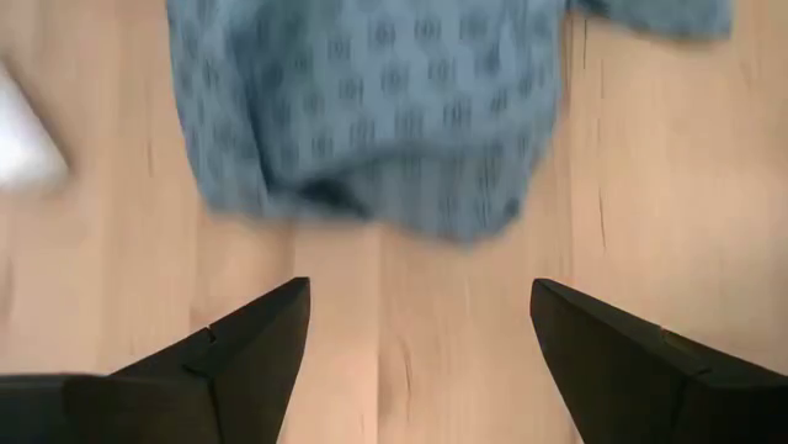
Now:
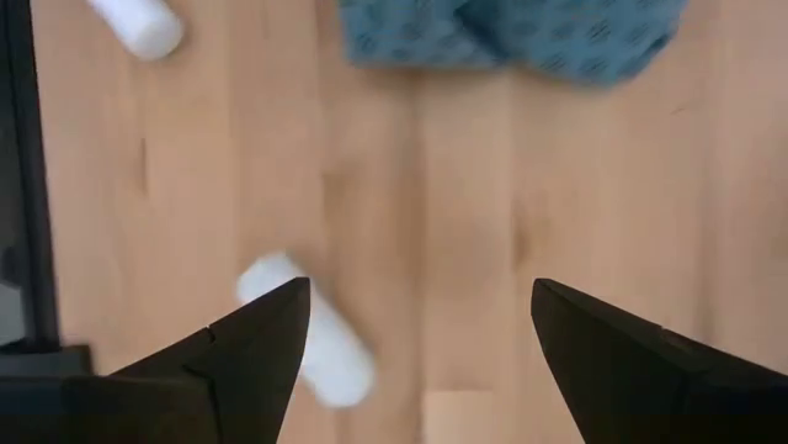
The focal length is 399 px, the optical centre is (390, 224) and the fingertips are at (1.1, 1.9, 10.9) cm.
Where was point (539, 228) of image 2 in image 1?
[404, 383]
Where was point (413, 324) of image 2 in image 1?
out of view
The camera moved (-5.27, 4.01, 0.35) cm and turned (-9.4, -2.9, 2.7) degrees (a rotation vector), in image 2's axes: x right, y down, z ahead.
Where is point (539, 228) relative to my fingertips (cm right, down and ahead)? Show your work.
Same point in image 1: (404, 383)
Lens distortion: small
Corrected for the turn = (404, 383) rotated by (9.4, 2.9, -2.7) degrees = (429, 310)
Parallax in x = 429 - 539 = -110 px
Pixels from centre = 429 - 390 = 39 px
Depth = (focal length * move right - pixels from centre * move ahead) / parallax = (399 * (-5.27) - 39 * 0.35) / (-110) = (-2102.73 - 13.65) / (-110) = -2116.38 / (-110) = 19.2 cm
Right of the camera = (x - centre x) * depth / focal length = (539 - 390) * 19.2 / 399 = 7.2 cm
Down from the camera = (y - centre y) * depth / focal length = (228 - 224) * 19.2 / 399 = 0.2 cm
Offset = (right, down, depth) - fingertips = (7.2, 0.2, 19.2) - (1.1, 1.9, 10.9) = (6.1, -1.7, 8.3) cm
If I closed now, would that point be between the fingertips? no
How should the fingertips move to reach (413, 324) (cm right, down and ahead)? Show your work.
Same point in image 1: out of view, so can't triangulate
Depth by eye ≈ 19.8 cm
Right of the camera = (x - centre x) * depth / focal length = (413 - 390) * 19.8 / 399 = 1.1 cm
Down from the camera = (y - centre y) * depth / focal length = (324 - 224) * 19.8 / 399 = 5.0 cm
Offset = (right, down, depth) - fingertips = (1.1, 5.0, 19.8) - (1.1, 1.9, 10.9) = (0.0, 3.1, 8.9) cm
If I closed now, would that point be between the fingertips? no
